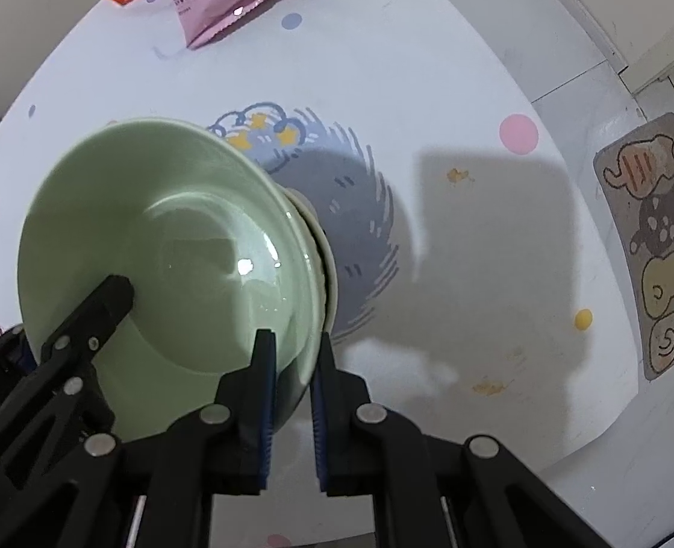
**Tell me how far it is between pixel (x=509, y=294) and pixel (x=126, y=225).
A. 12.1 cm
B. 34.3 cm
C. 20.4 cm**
C.

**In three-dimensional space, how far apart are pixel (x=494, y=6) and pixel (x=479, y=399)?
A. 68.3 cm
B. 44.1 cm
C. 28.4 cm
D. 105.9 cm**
D.

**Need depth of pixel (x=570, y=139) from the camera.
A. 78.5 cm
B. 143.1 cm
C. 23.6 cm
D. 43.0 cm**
A.

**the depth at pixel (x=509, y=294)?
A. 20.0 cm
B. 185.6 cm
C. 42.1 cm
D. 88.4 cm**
A.

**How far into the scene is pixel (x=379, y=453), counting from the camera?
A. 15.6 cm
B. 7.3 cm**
B.

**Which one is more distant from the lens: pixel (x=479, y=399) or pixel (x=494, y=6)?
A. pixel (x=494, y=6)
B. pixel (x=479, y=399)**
A.

